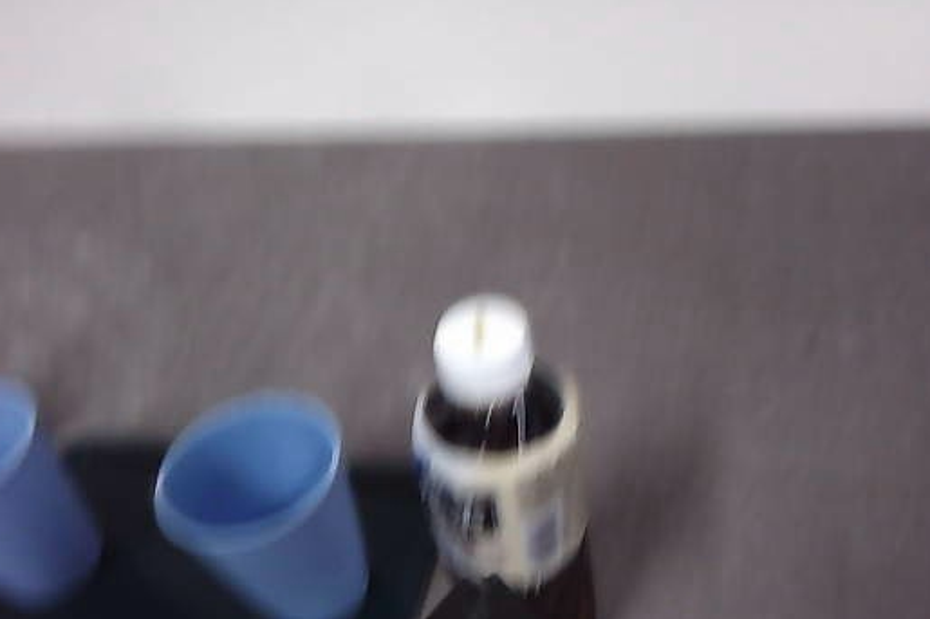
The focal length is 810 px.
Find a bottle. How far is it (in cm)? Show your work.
Location: (495, 419)
Edge pixels: (421, 483), (577, 471)
Size in the image = √((577 − 421)² + (483 − 471)²) = 156 px
True size ≈ 5.9 cm
Distance = focal length × true size / size in the image = 810 × 5.9 / 156 = 30.6 cm
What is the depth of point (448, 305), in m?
0.586
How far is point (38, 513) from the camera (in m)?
0.406
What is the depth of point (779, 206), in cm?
61.7
